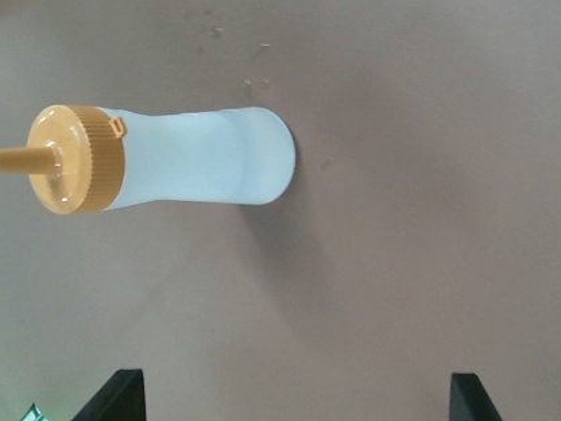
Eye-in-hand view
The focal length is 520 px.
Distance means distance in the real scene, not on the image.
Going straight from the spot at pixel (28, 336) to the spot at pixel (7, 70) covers 28.4 centimetres.
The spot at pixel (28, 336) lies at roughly 59.6 centimetres from the camera.
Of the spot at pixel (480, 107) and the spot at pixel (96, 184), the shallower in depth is the spot at pixel (96, 184).
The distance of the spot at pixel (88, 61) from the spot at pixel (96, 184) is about 28.5 centimetres.
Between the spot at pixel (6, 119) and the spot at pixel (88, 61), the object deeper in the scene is the spot at pixel (6, 119).
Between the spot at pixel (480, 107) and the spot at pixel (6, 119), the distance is 49.8 centimetres.
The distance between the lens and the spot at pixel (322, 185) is 36.2 centimetres.
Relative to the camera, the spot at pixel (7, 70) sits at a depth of 57.0 centimetres.
